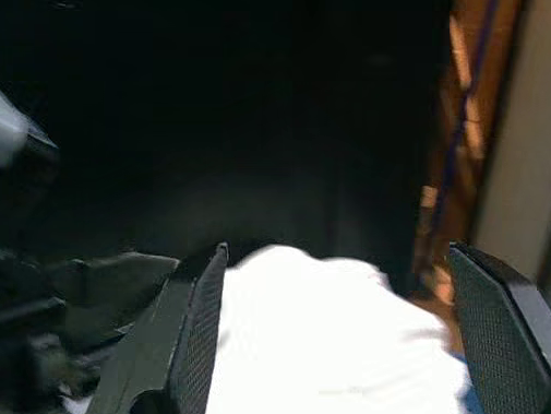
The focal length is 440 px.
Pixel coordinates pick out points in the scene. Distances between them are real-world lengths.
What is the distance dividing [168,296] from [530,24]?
1022 mm

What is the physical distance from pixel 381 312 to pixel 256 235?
0.340ft

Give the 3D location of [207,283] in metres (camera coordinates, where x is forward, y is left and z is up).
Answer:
(0.091, 0.014, -0.016)

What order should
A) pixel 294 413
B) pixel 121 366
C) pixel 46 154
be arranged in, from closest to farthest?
pixel 121 366
pixel 46 154
pixel 294 413

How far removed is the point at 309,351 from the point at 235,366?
0.039 metres

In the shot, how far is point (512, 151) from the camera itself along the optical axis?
0.934 meters

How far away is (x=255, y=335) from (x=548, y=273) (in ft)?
2.757

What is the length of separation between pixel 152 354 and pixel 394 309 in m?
0.221

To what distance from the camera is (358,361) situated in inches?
9.11

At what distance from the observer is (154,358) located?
72 mm

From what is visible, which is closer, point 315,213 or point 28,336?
point 28,336

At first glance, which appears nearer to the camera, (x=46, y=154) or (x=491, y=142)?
(x=46, y=154)

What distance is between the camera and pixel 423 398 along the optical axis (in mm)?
224

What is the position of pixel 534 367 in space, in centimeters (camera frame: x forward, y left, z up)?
(7.0, -4.2, -2.6)

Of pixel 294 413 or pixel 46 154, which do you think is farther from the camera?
pixel 294 413

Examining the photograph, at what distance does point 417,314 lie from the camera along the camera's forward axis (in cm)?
27.2

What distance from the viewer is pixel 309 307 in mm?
258

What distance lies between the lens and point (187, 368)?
0.077 m

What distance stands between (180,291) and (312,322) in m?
0.176

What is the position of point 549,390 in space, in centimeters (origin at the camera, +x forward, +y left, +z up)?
(6.6, -4.2, -2.8)

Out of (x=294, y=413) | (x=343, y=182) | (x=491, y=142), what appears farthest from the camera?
(x=491, y=142)

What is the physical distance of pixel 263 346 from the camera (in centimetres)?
23.3

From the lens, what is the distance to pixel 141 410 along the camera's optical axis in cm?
6.7
